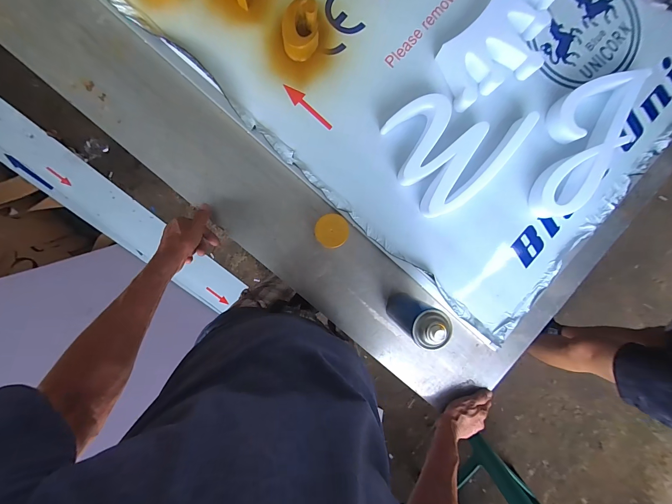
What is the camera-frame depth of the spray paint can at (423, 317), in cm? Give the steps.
Edge pixels: (386, 305), (451, 337)
Physical size across the line of sight ≈ 12.6 cm
Size in pixels = sqrt((451 - 386)^2 + (337 - 305)^2) = 72 px
Focal length ≈ 300 px
Distance = focal length * physical size / size in pixels = 300 * 12.6 / 72 = 52.5 cm
